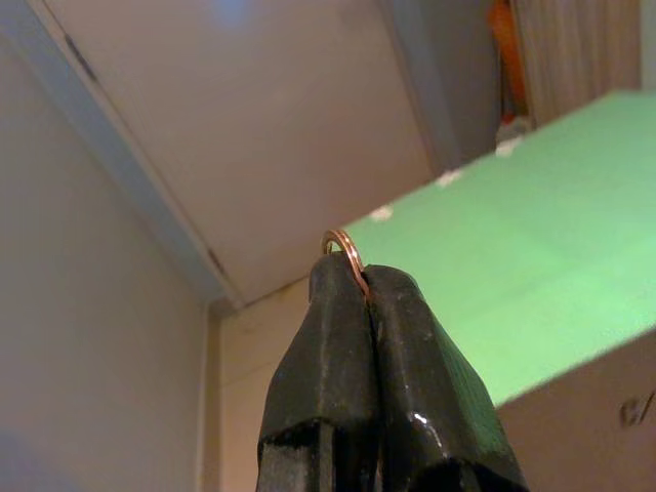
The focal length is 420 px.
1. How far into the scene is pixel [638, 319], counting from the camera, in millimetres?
362
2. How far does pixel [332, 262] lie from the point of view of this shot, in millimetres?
92
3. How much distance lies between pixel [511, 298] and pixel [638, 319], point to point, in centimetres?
11.2
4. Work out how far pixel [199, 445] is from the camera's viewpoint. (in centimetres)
97.4
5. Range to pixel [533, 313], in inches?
16.2
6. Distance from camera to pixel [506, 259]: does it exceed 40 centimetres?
yes
